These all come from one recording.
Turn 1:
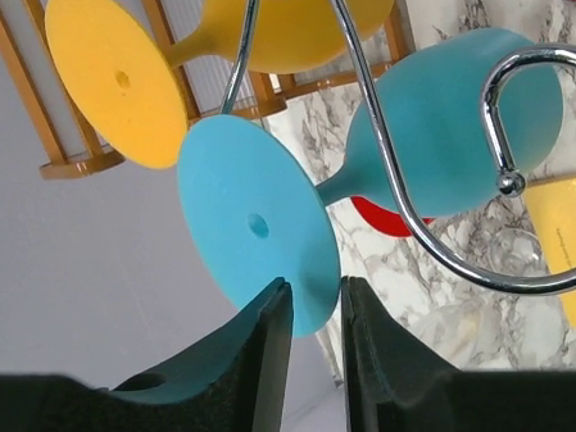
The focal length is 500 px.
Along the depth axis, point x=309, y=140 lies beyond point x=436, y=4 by 7.9 inches.
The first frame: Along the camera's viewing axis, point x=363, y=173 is 7.3 inches out.
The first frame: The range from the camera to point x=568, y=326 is 18.6 inches.
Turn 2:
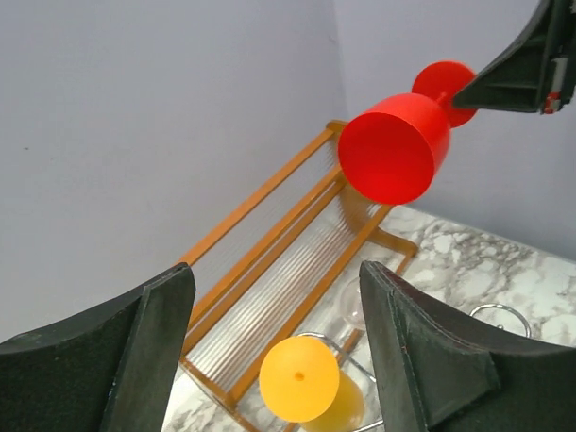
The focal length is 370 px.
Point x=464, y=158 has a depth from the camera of 31.3 inches.
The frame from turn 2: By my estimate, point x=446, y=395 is 2.7 inches from the camera.
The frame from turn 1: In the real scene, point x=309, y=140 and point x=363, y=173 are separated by 18.4 inches, point to point.
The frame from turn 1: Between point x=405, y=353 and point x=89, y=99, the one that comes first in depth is point x=405, y=353.
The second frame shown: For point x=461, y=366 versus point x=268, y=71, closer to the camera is point x=461, y=366.
